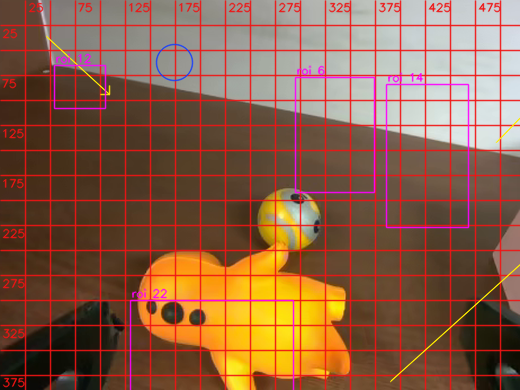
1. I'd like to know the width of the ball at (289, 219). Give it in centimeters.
5.4
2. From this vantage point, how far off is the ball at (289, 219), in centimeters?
30.6
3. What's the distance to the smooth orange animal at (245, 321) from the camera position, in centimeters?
21.3
